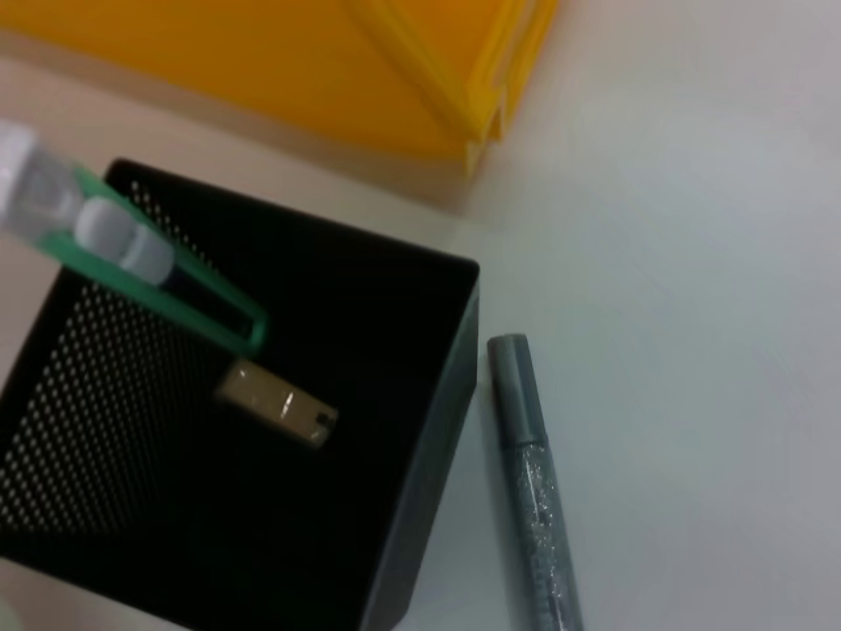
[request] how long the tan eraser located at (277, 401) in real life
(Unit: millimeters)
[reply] 32 mm
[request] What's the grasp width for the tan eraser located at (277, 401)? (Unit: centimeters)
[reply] 1.2 cm
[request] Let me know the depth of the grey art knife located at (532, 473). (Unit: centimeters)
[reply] 22.4 cm
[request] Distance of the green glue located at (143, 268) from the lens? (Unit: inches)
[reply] 6.5 in
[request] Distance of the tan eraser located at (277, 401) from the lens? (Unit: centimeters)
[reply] 21.7 cm
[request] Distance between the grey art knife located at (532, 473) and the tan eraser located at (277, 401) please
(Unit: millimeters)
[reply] 73 mm
